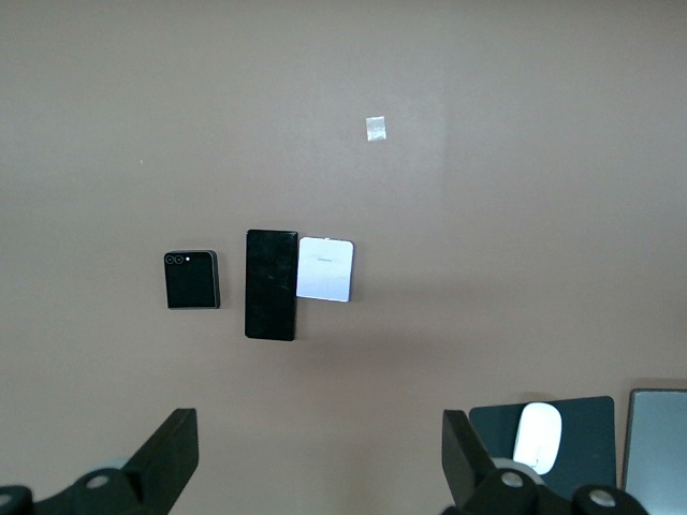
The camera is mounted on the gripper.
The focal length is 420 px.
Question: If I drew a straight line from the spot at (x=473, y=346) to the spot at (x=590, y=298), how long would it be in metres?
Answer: approx. 0.173 m

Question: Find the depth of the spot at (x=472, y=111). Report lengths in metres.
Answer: approx. 0.543 m

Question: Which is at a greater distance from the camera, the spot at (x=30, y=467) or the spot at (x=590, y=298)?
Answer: the spot at (x=30, y=467)

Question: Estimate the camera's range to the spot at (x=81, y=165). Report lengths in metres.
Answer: approx. 0.585 m

